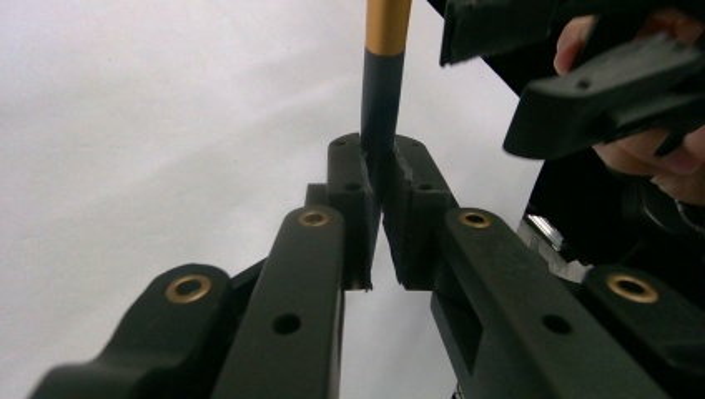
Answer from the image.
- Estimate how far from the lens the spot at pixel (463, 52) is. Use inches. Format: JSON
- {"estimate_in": 4.7}
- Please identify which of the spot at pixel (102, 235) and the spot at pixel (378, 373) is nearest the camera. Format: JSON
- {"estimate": "spot at pixel (102, 235)"}
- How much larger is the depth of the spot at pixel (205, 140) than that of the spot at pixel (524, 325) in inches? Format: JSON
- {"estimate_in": 5.3}
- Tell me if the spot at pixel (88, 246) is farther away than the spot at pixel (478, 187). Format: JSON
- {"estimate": false}
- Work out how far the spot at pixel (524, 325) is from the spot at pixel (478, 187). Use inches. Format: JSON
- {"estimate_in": 10.4}
